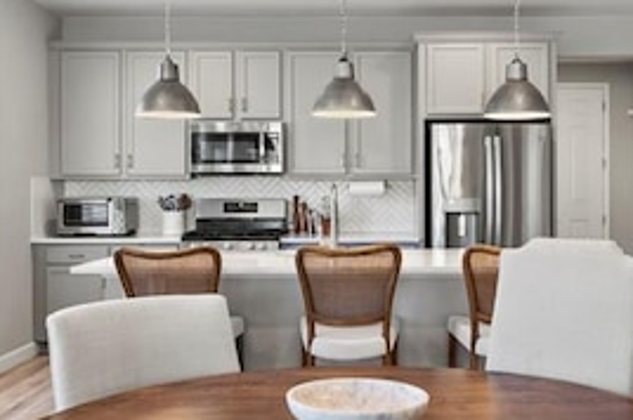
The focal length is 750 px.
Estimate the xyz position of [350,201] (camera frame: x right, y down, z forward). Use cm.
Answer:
(28, -7, 598)

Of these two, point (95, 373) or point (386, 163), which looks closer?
point (95, 373)

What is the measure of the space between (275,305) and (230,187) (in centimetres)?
234

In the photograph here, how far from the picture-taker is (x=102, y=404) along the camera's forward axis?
1.55 metres

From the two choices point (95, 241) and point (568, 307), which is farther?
point (95, 241)

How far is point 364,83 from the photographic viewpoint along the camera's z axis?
571 centimetres

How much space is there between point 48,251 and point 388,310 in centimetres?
324

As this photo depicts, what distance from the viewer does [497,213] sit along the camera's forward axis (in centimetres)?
537

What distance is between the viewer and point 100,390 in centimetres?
176

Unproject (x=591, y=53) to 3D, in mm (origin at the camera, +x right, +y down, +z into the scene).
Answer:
(2201, -1255, 5861)

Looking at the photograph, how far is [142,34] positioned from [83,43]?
0.50 metres

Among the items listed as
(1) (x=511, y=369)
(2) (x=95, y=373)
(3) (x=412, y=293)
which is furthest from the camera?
(3) (x=412, y=293)

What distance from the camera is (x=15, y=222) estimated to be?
5275 millimetres

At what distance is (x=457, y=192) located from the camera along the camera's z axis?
5.41 m

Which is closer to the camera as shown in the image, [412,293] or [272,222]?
[412,293]

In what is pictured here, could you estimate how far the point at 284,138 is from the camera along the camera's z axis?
576 centimetres

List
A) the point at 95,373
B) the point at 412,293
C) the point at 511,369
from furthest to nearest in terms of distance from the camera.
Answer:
the point at 412,293
the point at 511,369
the point at 95,373

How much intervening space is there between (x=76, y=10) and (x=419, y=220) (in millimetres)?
3103

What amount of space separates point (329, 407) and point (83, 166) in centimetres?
488

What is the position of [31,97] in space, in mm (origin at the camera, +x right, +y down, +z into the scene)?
(-2047, -816, 5521)

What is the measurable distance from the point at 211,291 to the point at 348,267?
599 millimetres

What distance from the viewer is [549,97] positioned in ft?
18.2

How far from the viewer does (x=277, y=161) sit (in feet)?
18.8
